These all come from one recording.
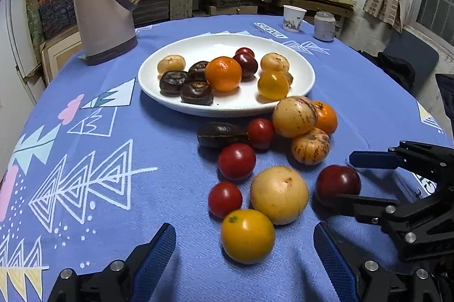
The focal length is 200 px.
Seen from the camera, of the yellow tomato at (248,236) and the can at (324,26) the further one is the can.
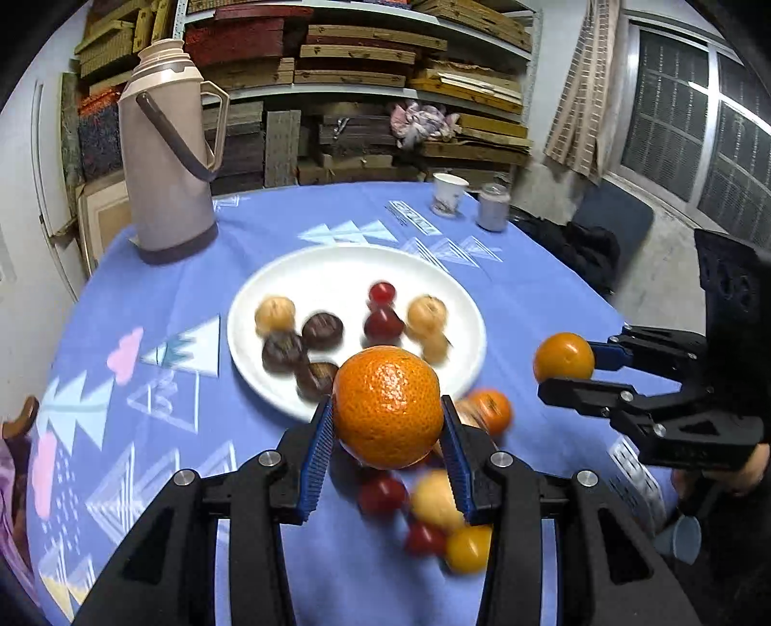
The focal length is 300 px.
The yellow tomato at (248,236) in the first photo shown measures 1.4 inches across.
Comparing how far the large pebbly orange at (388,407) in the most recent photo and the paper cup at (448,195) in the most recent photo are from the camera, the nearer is the large pebbly orange.
